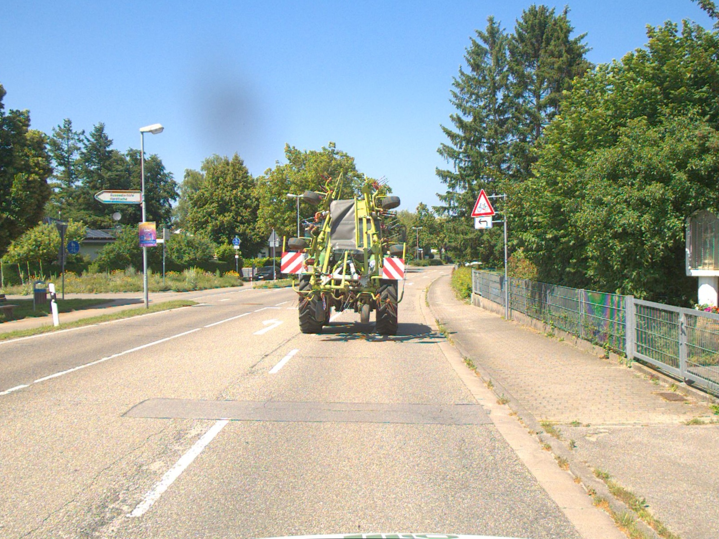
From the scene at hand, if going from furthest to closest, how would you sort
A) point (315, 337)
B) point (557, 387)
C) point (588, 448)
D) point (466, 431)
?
point (315, 337) → point (557, 387) → point (466, 431) → point (588, 448)

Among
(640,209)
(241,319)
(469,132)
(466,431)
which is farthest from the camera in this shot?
(469,132)

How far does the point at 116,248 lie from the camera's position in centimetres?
5801

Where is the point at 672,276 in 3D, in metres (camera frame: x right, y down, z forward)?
(5.07, 0.10, 11.72)

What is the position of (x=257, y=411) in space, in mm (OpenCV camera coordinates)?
(-1099, 1460, 7861)

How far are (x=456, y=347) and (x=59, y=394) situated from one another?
7.71 meters

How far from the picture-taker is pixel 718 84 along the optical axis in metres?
11.7

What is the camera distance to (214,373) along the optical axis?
10.6 meters

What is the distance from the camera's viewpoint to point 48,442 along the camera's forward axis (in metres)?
6.36

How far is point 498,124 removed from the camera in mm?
54135

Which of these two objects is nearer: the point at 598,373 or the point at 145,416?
the point at 145,416

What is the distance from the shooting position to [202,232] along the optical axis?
248ft

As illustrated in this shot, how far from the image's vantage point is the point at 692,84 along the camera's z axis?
40.2ft

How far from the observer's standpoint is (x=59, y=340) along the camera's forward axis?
1519cm

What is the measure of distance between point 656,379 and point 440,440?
446cm

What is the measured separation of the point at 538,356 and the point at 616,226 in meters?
2.48

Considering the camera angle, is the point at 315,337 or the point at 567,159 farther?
the point at 315,337

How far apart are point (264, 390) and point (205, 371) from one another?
2100 millimetres

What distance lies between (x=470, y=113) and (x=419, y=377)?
4574 cm

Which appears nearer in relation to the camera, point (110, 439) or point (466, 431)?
point (110, 439)

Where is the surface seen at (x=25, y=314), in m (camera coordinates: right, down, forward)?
(-12.59, 1.60, 27.45)

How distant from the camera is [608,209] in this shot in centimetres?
1119

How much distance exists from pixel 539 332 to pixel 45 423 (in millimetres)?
11357
